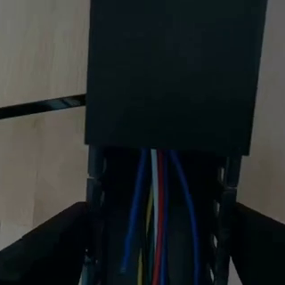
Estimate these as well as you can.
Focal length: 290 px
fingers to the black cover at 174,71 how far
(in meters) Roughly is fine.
approx. 0.05 m
